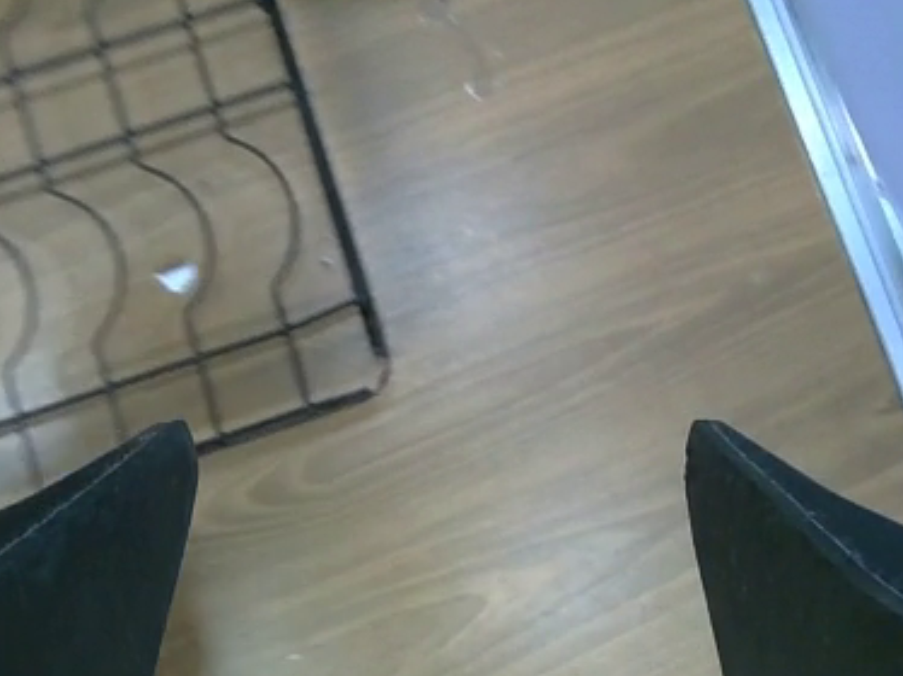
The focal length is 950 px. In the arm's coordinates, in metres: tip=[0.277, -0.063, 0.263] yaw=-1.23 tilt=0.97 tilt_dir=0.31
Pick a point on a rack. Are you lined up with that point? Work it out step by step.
Rack: pixel (20, 213)
Where the gripper would land, going straight down: (432, 429)
Error right in the picture: about -0.167 m
Error up in the picture: about 0.090 m
Picture right, in the arm's axes = (cos(yaw), sin(yaw)) = (cos(-1.23), sin(-1.23)) = (0.334, -0.942)
Picture up, in the arm's axes = (-sin(yaw), cos(yaw)) = (0.942, 0.334)
Move = error right * picture right + error up * picture up = -0.167 * (0.334, -0.942) + 0.090 * (0.942, 0.334) = (0.029, 0.187) m
Goal = tip + move = (0.277, -0.063) + (0.029, 0.187) = (0.306, 0.124) m
Distance to move = sqrt(0.029^2 + 0.187^2) = 0.189 m
Lined up (within 0.02 m)? 0.189 >= 0.02, so no
